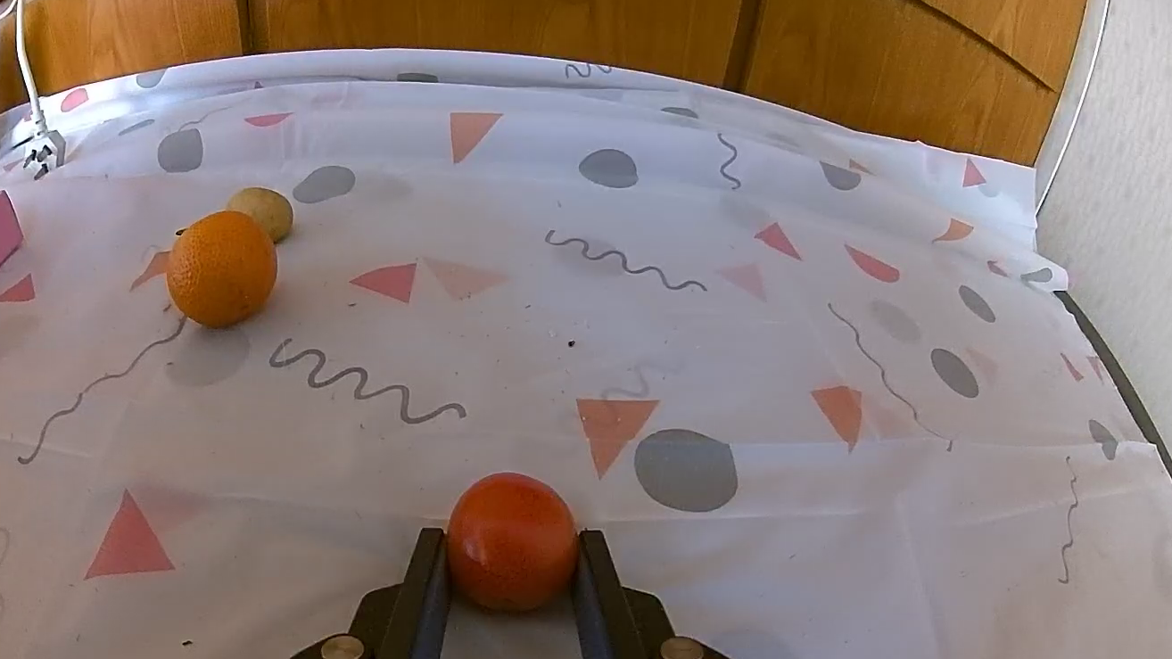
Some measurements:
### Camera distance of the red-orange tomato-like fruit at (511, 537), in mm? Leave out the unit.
107

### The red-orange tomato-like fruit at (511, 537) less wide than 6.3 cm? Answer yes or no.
Yes

